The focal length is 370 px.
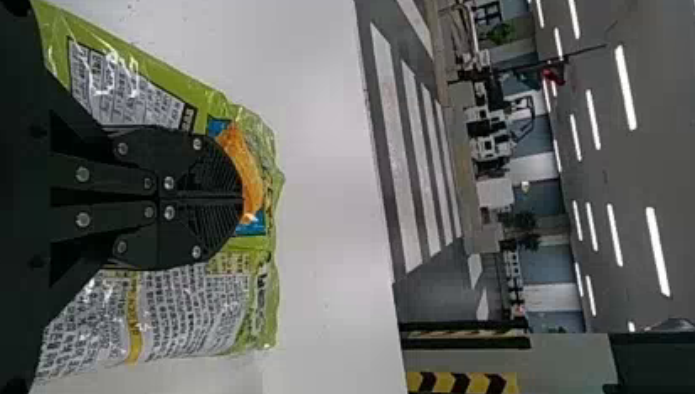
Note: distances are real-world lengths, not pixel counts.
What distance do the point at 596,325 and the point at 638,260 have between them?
601.4cm

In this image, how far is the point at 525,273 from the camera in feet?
44.736

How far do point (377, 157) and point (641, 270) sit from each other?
18.912 ft

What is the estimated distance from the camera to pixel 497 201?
8.335 meters

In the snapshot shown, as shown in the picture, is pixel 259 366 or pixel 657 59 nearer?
pixel 259 366

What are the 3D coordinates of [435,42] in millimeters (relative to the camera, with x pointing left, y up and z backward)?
(-1531, 2695, -6320)

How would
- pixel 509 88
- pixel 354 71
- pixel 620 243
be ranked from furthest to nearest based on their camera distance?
pixel 509 88 > pixel 620 243 > pixel 354 71

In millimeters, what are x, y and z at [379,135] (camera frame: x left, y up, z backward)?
(-264, 504, -2994)

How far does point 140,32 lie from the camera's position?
0.235m

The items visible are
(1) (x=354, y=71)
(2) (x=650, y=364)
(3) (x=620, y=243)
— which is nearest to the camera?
(1) (x=354, y=71)

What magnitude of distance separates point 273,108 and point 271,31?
8.6 cm

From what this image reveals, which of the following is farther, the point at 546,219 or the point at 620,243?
the point at 546,219

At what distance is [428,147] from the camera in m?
4.685

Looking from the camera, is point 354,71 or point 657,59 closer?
point 354,71

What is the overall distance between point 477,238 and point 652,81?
324.8cm

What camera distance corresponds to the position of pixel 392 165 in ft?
10.469

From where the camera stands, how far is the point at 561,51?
9189 mm

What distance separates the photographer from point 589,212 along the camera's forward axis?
9171 millimetres

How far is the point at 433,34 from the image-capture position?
6.344 m

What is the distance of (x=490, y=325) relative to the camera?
2.352 m

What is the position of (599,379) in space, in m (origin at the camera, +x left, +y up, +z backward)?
(-1.317, -0.953, -1.863)

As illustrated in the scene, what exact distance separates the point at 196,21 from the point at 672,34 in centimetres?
520.5

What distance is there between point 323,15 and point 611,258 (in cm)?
948.7
